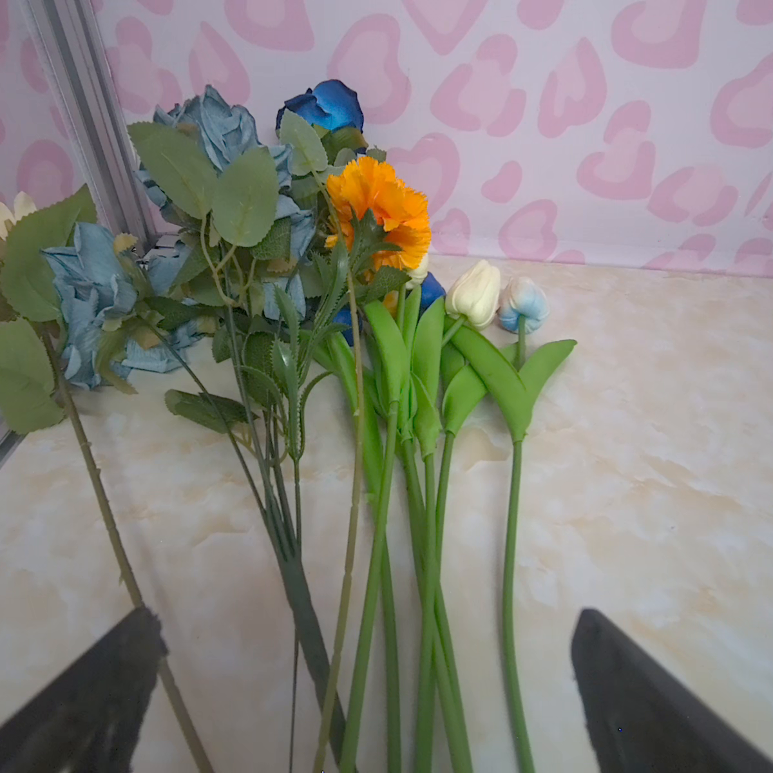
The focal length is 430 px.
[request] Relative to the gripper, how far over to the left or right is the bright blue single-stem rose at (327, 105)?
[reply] Left by 2.0 cm
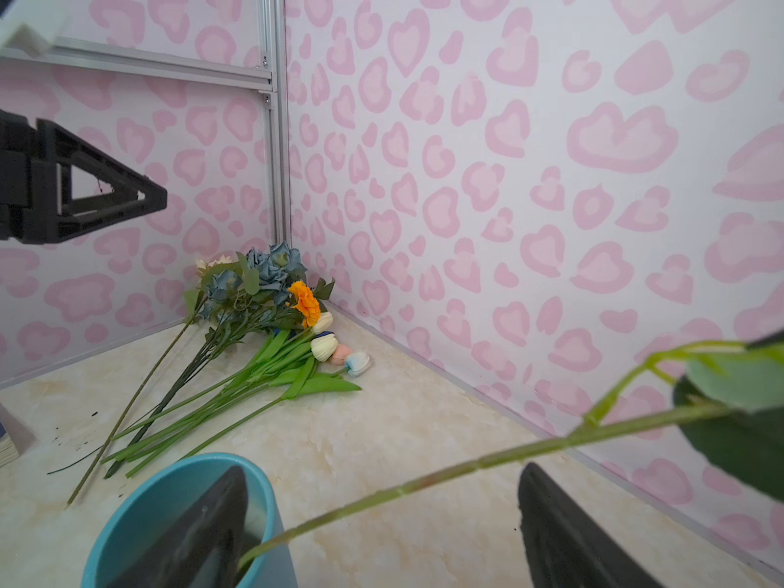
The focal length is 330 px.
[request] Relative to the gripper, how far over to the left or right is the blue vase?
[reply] Left by 10.0 cm
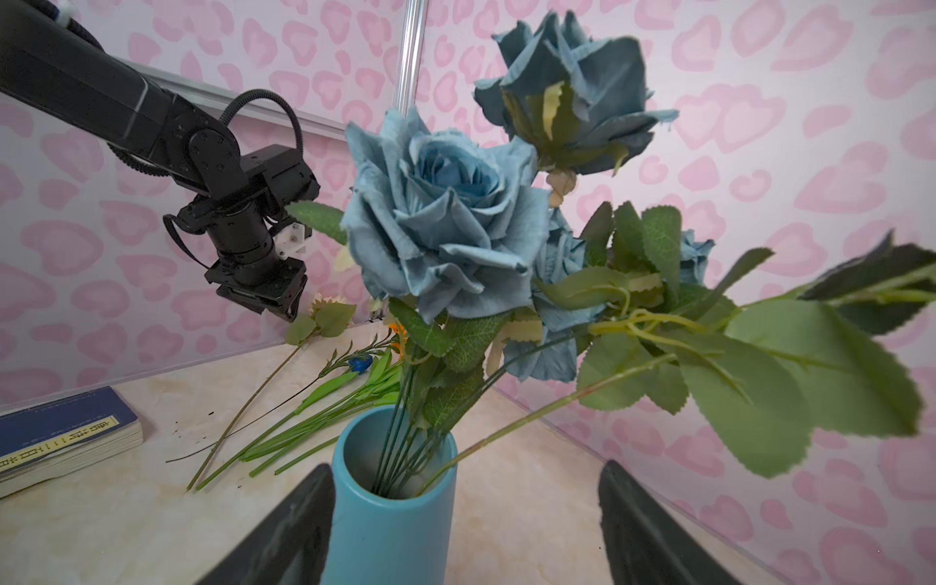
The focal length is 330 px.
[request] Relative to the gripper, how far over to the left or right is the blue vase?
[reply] Left by 3.8 cm
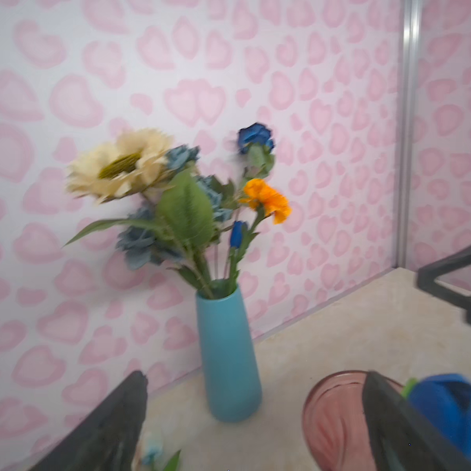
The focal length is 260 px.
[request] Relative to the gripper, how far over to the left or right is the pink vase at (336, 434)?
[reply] Right by 7.2 cm
